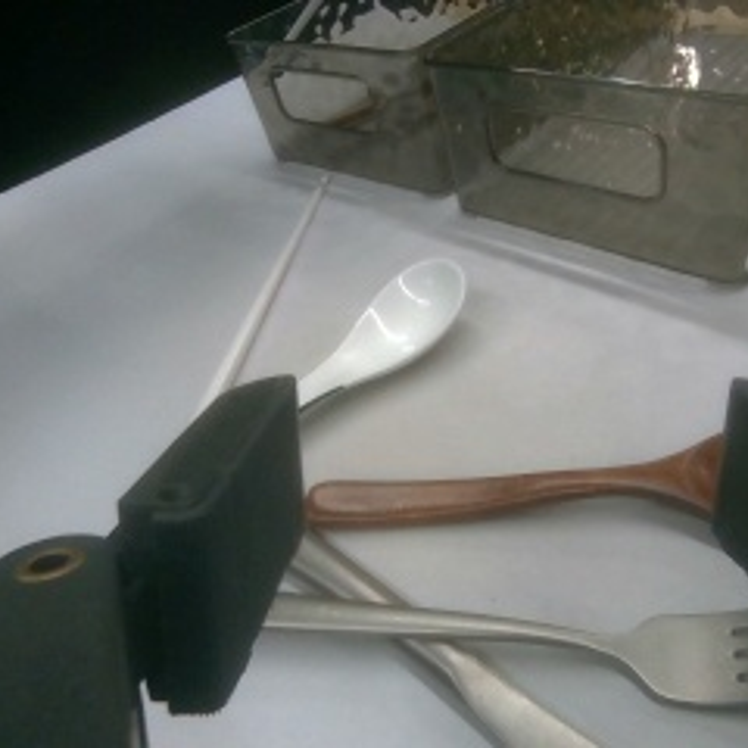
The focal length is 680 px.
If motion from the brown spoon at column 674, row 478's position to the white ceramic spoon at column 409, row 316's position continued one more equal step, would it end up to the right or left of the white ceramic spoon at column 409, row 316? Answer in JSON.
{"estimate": "left"}
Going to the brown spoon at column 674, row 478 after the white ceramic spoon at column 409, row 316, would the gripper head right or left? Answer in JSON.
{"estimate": "right"}
